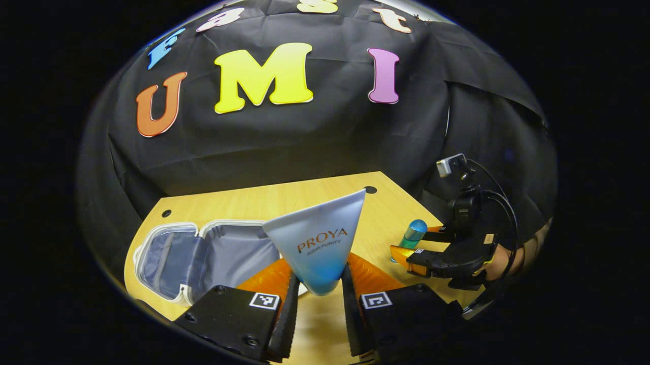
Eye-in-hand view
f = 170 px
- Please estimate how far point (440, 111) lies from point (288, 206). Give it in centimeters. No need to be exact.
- 92 cm.
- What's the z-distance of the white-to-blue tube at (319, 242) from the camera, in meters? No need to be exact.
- 0.09 m.
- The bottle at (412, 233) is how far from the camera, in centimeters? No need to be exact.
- 24 cm.
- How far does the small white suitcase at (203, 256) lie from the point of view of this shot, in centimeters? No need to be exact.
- 25 cm.
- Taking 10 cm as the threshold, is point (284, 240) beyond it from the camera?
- No.
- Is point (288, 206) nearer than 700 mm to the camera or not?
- Yes.
